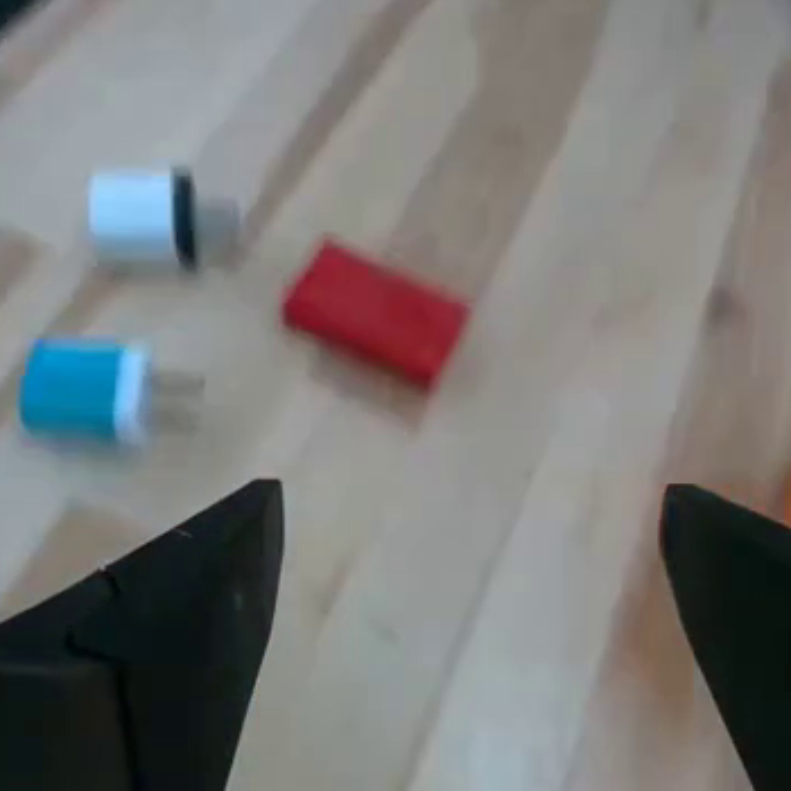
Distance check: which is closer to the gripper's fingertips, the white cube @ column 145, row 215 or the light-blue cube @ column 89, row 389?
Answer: The light-blue cube
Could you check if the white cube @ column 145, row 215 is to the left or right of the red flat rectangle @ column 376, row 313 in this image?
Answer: Left
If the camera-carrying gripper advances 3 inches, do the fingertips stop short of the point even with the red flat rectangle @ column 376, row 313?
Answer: Yes
